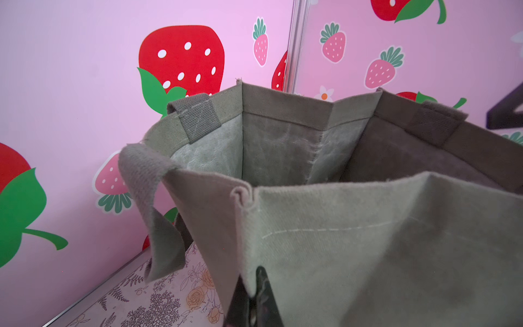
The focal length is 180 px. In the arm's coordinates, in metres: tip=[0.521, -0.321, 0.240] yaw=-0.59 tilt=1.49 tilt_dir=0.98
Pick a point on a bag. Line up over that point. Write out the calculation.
Bag: at (360, 194)
Going straight down, the gripper lands at: (256, 272)
Gap right in the image ≈ 0.044 m
Gap up in the image ≈ 0.008 m
Image right, in the arm's axes = (cos(yaw), sin(yaw)) = (cos(-0.59), sin(-0.59)) = (0.831, -0.556)
Image up, in the arm's axes = (-sin(yaw), cos(yaw)) = (0.556, 0.831)
Move = gap right × image right + gap up × image up = 0.044 × (0.831, -0.556) + 0.008 × (0.556, 0.831) = (0.041, -0.018) m
New position = tip + move = (0.521, -0.321) + (0.041, -0.018) = (0.562, -0.339) m
Distance to move = √(0.041² + (-0.018)²) = 0.045 m
Lined up already (within 0.02 m)? 0.045 ≥ 0.02, so no
